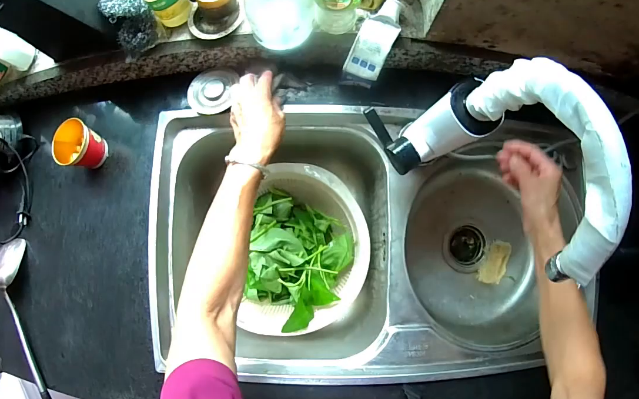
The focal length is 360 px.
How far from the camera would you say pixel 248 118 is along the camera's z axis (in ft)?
1.439

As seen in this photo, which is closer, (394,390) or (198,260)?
(198,260)

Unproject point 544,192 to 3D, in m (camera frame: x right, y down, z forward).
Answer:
(0.268, -0.012, 0.371)

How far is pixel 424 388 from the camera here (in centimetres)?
46.3

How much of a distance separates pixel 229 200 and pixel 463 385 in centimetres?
43.3

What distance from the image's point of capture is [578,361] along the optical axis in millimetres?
298

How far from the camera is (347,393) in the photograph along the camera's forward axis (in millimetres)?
477

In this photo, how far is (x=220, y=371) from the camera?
266 mm

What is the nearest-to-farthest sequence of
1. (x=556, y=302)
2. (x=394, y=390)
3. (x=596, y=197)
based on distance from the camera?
1. (x=596, y=197)
2. (x=556, y=302)
3. (x=394, y=390)

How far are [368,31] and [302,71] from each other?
0.128m

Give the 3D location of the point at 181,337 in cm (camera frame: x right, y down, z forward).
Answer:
(-13.7, 12.9, 31.2)

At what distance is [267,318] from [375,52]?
18.18 inches

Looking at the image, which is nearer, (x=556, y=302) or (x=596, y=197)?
(x=596, y=197)

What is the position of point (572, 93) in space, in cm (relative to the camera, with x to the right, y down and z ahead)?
(15.5, -7.0, 17.7)

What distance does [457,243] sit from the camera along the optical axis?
72.3cm

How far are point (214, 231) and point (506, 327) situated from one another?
1.706 feet

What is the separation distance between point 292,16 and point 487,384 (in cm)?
62.0

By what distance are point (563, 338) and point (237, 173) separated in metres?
0.433

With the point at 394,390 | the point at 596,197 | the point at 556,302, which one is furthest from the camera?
the point at 394,390

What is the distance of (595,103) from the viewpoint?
6.57 inches

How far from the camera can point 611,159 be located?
159 millimetres

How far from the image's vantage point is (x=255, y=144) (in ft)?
1.400
